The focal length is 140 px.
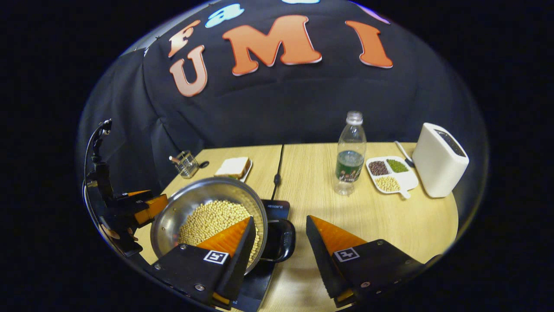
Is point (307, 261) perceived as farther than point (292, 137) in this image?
No

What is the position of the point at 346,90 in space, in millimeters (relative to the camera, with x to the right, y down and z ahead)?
(262, -296, 418)

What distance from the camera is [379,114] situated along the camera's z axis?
43.3cm

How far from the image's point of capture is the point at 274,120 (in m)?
0.578

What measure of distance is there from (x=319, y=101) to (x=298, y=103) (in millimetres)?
84

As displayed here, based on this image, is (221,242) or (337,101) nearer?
(221,242)

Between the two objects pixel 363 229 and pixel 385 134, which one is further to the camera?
pixel 385 134

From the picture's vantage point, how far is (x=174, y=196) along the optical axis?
0.270m

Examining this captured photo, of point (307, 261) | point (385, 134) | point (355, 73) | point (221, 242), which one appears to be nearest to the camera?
point (221, 242)

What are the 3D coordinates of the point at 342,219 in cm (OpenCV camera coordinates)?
(15.6, 16.4, 27.8)

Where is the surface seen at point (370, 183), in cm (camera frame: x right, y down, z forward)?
(27.3, 8.1, 33.3)

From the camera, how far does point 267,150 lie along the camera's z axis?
574mm

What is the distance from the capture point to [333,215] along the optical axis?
0.295 meters

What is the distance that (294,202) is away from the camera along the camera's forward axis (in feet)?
1.161

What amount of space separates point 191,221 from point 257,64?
0.615 metres

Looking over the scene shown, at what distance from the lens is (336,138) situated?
22.46 inches

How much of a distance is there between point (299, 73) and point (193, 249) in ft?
1.873

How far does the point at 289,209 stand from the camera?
333 mm

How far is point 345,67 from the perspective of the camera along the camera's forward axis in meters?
0.353

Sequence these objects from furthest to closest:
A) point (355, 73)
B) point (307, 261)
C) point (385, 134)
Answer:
point (385, 134)
point (355, 73)
point (307, 261)

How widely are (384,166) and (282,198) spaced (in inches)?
13.59

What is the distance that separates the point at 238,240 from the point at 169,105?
901 millimetres

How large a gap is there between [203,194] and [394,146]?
2.290ft
